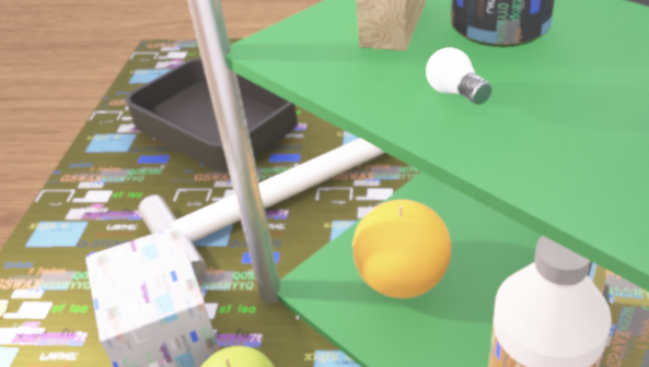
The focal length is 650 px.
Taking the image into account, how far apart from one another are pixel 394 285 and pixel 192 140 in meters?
0.32

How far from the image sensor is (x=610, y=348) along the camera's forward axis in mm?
419

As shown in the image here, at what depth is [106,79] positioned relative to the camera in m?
2.14

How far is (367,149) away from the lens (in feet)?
2.31

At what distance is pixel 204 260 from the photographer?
63.1 centimetres

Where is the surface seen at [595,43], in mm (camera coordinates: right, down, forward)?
(172, -89, 396)

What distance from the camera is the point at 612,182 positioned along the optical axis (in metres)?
0.30

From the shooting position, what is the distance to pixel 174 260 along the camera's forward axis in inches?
20.51

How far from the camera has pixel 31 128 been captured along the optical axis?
1955 millimetres

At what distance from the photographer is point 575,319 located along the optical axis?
0.36 metres

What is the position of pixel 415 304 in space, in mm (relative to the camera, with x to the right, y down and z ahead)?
(78, 103, 553)

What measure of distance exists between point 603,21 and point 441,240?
8.24 inches

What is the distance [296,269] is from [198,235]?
0.11 m

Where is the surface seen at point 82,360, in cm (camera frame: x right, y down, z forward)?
(-19.9, 14.7, 55.8)

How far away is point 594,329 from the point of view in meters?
0.36

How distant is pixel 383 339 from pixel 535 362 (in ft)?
0.57
